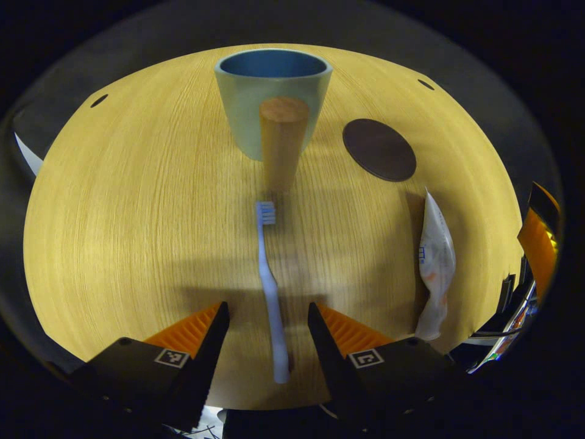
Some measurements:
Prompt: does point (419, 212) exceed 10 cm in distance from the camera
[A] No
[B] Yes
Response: [B]

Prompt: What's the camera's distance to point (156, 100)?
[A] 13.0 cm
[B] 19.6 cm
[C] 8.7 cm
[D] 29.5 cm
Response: [B]

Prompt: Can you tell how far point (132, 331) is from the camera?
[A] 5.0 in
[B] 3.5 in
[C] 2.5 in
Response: [A]

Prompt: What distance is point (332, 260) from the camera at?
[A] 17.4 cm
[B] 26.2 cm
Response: [A]

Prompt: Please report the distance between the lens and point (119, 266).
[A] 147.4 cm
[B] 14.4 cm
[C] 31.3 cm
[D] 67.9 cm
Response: [B]

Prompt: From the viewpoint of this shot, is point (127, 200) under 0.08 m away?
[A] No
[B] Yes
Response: [A]

